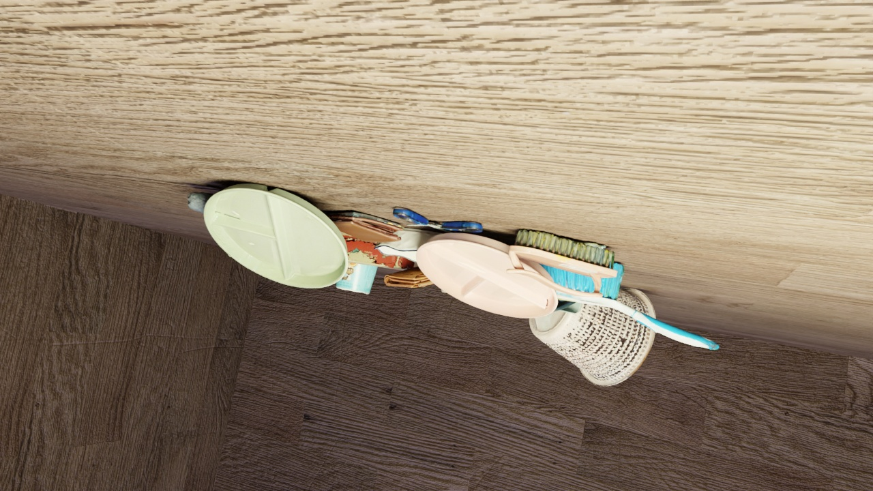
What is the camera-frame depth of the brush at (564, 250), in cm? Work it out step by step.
Edges: (515, 244), (624, 271)
Actual size parallel to the image plane ~ 15.1 cm
Size in the image = sqrt((624 - 515)**2 + (271 - 244)**2) = 112 px
Focal length ~ 630 px
Distance from the camera = focal length * actual size / size in the image = 630 * 15.1 / 112 = 84.9 cm
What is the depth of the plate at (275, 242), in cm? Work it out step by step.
Edges: (207, 199), (346, 269)
Actual size parallel to the image plane ~ 23.6 cm
Size in the image = sqrt((346 - 207)**2 + (269 - 199)**2) = 156 px
Distance from the camera = focal length * actual size / size in the image = 630 * 23.6 / 156 = 95.3 cm
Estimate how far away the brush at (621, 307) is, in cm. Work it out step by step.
Edges: (557, 291), (719, 347)
Actual size parallel to the image plane ~ 27.1 cm
Size in the image = sqrt((719 - 557)**2 + (347 - 291)**2) = 171 px
Distance from the camera = focal length * actual size / size in the image = 630 * 27.1 / 171 = 99.8 cm
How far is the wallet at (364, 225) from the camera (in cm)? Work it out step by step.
Edges: (325, 212), (401, 230)
Actual size parallel to the image plane ~ 12.7 cm
Size in the image = sqrt((401 - 325)**2 + (230 - 212)**2) = 78 px
Distance from the camera = focal length * actual size / size in the image = 630 * 12.7 / 78 = 102.6 cm
